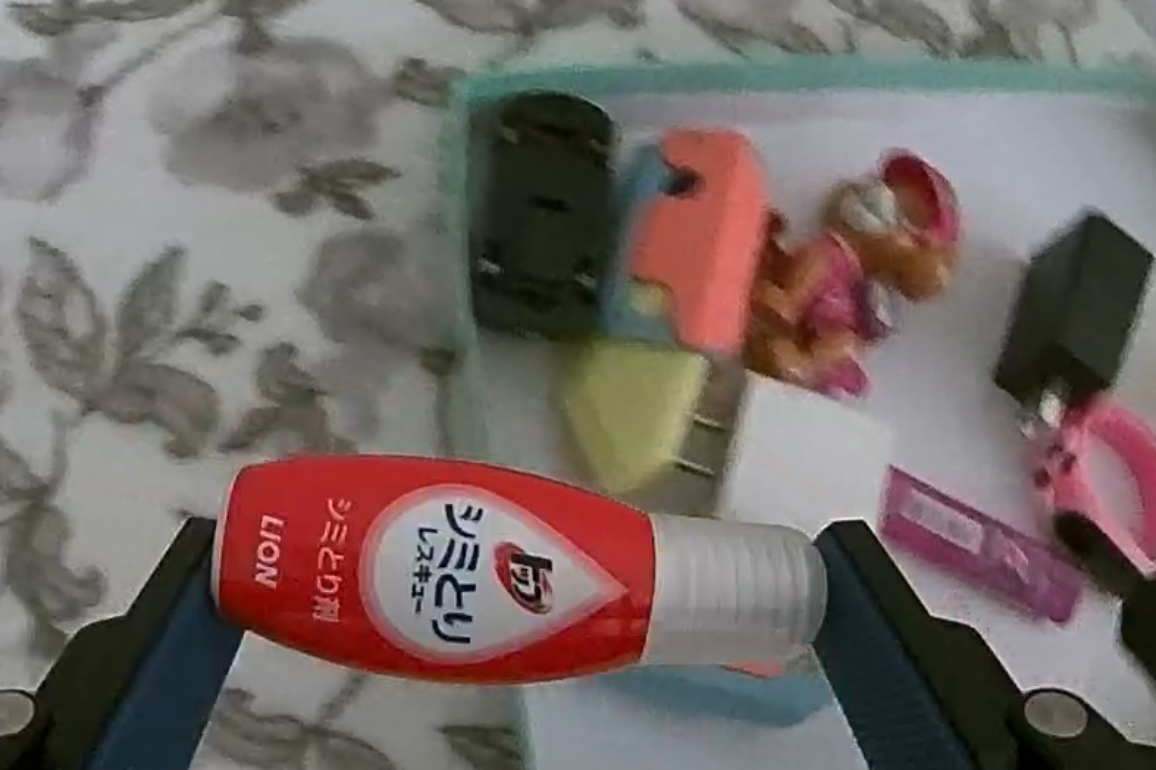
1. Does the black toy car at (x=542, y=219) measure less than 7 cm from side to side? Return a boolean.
true
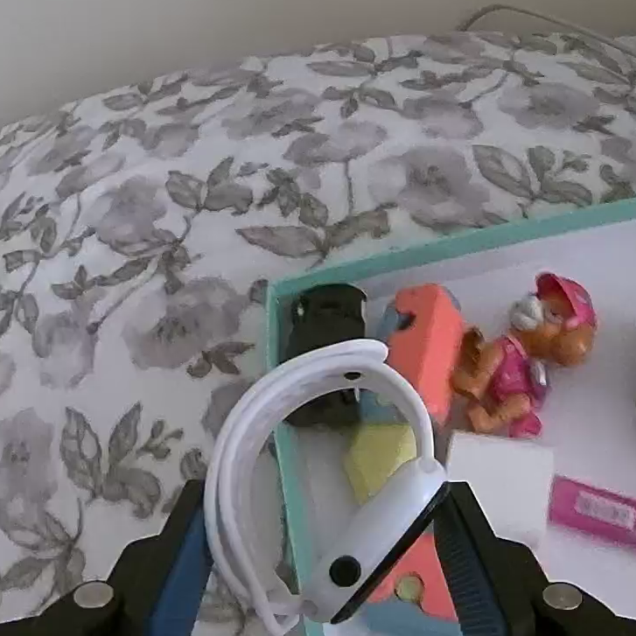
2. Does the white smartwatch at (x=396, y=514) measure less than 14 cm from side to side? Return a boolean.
true
